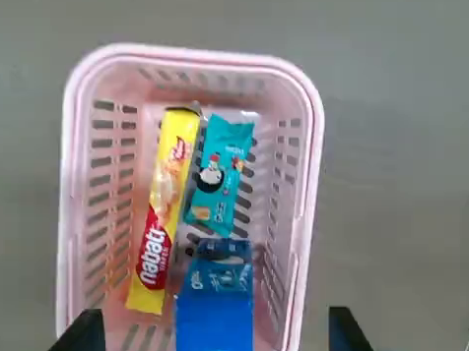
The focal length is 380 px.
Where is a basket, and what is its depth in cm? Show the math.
Position in the image: (83, 165)
Endpoints: (59, 208), (312, 231)
Size in pixels = √((312 - 59)² + (231 - 208)²) = 254 px
True size ≈ 19.8 cm
Depth = focal length × true size / size in pixels = 380 × 19.8 / 254 = 29.6 cm
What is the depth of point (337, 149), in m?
0.444
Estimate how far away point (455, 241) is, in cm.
45.8
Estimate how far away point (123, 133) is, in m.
0.383
